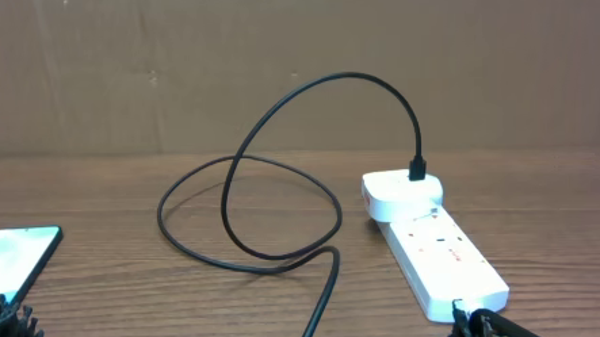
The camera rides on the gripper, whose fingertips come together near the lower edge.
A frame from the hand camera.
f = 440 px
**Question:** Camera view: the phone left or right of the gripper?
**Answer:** left

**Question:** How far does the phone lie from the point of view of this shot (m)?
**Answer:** 0.397 m

